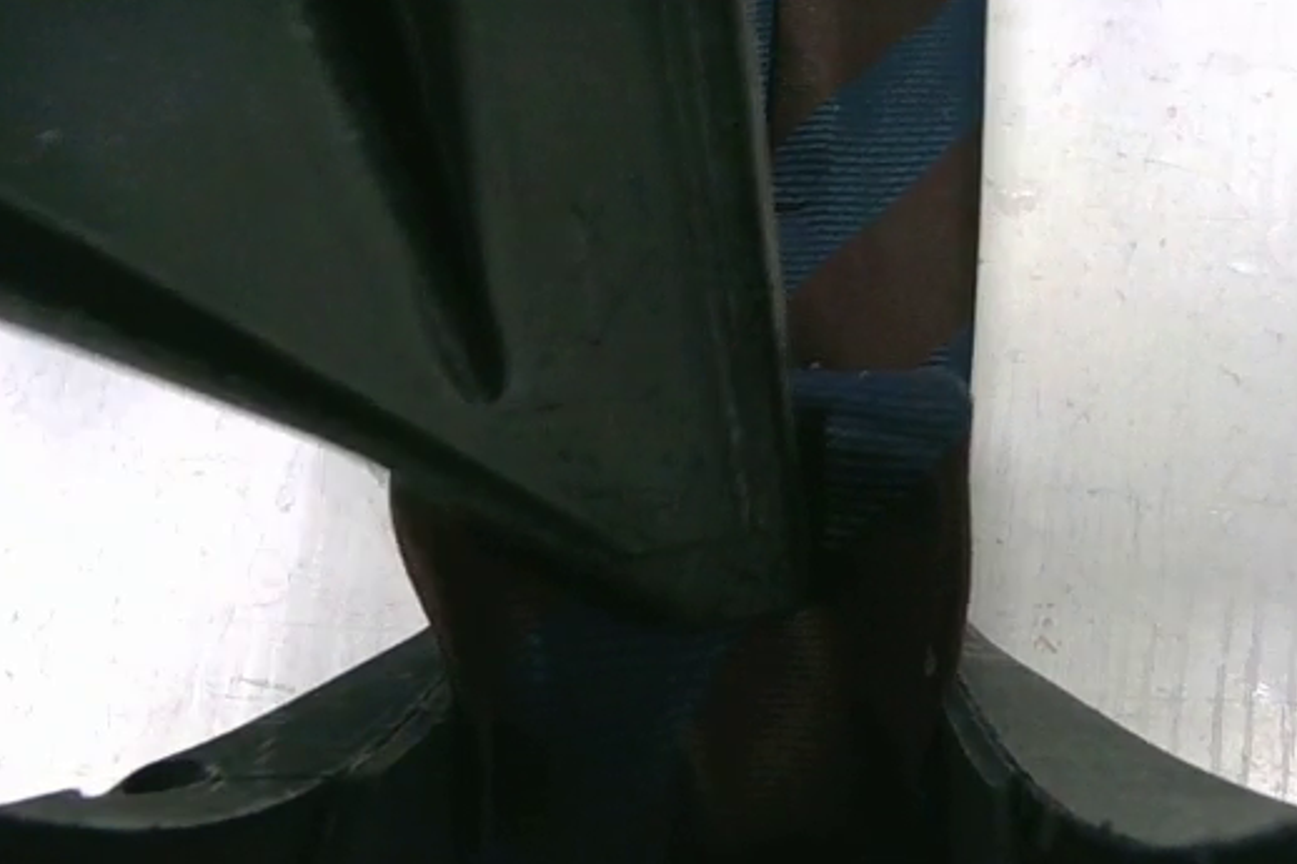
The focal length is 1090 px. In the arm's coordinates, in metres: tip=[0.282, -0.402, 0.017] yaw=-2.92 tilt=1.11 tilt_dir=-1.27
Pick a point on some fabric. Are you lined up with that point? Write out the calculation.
Fabric: at (702, 807)
Spot straight below the gripper: (734, 585)
Error right in the picture ≈ 0.005 m (as if seen from straight overhead; perspective puts the point's pixel left of the landing spot)
Error up in the picture ≈ -0.026 m
Picture right, in the arm's axes = (cos(yaw), sin(yaw)) = (cos(-2.92), sin(-2.92)) = (-0.976, -0.220)
Picture up, in the arm's axes = (-sin(yaw), cos(yaw)) = (0.220, -0.976)
Move = error right · picture right + error up · picture up = 0.005 · (-0.976, -0.220) + (-0.026) · (0.220, -0.976) = (-0.011, 0.024) m
New position = tip + move = (0.282, -0.402) + (-0.011, 0.024) = (0.271, -0.378) m
Distance to move = √((-0.011)² + 0.024²) = 0.026 m
Lined up (within 0.02 m)? 0.026 ≥ 0.02, so no
